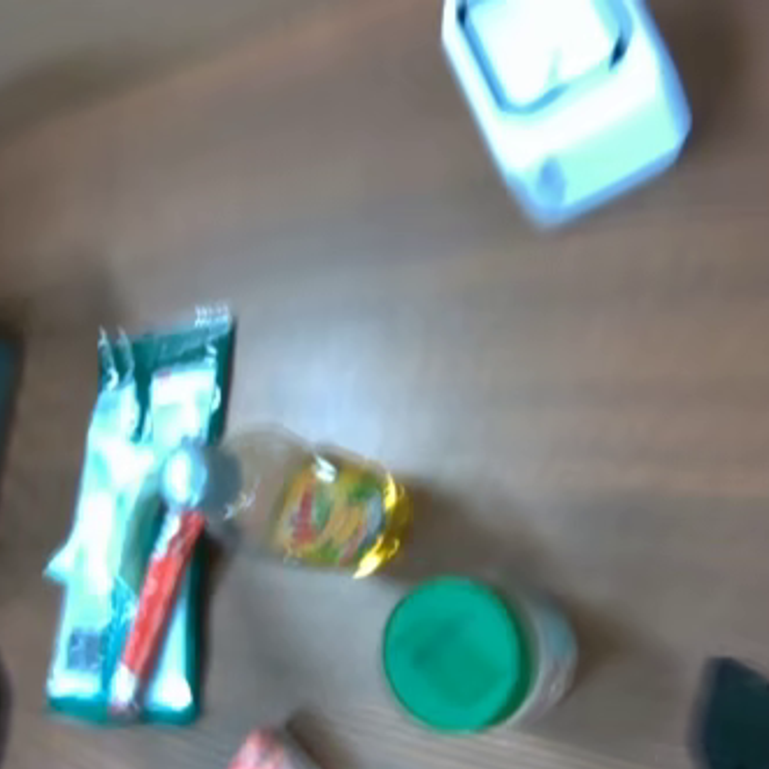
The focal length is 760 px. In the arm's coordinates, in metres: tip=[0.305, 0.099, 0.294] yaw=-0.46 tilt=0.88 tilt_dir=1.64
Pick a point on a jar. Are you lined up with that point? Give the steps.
Jar: pixel (479, 637)
Going straight down, the gripper lands at: (700, 663)
Error right in the picture ≈ -0.074 m
Error up in the picture ≈ 0.010 m
Picture right, in the arm's axes = (cos(yaw), sin(yaw)) = (cos(-0.46), sin(-0.46)) = (0.896, -0.444)
Picture up, in the arm's axes = (-sin(yaw), cos(yaw)) = (0.444, 0.896)
Move = error right · picture right + error up · picture up = -0.074 · (0.896, -0.444) + 0.010 · (0.444, 0.896) = (-0.062, 0.042) m
Goal = tip + move = (0.305, 0.099) + (-0.062, 0.042) = (0.243, 0.141) m
Length of the move = √((-0.062)² + 0.042²) = 0.075 m
Lined up (within 0.02 m)? 0.075 ≥ 0.02, so no
